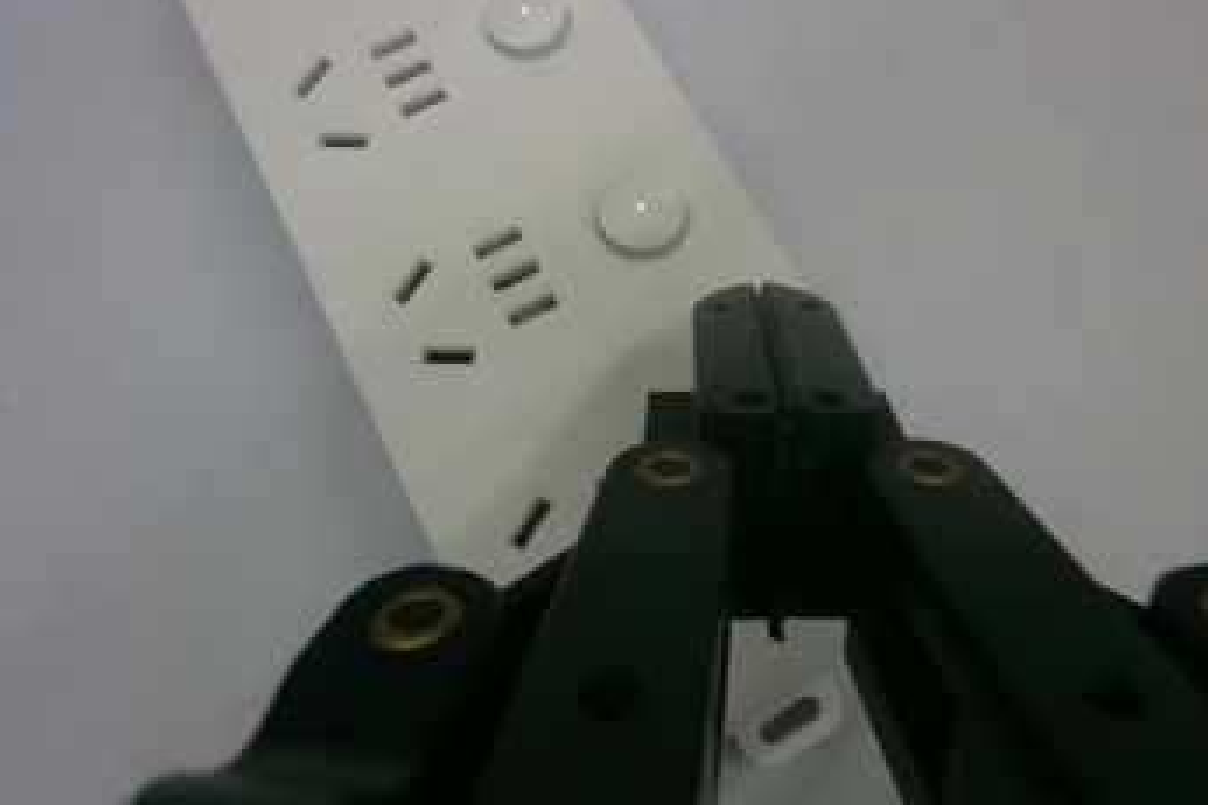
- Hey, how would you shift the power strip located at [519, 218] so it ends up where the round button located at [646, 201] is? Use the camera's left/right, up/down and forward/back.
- 2.1 centimetres right, 0.3 centimetres up, 0.0 centimetres forward
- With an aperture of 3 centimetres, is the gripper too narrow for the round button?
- No
